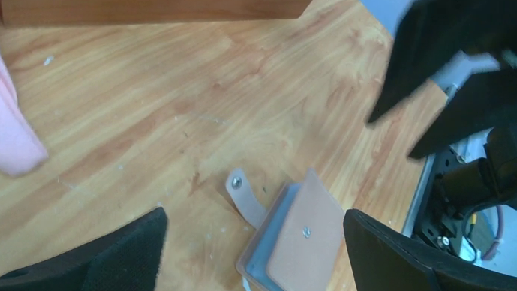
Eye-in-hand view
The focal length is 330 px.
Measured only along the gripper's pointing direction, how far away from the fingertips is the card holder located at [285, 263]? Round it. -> ~0.02 metres.
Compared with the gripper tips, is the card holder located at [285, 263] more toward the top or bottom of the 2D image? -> Bottom.
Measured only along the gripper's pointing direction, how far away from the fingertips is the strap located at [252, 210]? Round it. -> ~0.07 metres.
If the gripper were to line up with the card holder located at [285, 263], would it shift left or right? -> Right.
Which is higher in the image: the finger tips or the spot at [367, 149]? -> The spot at [367, 149].
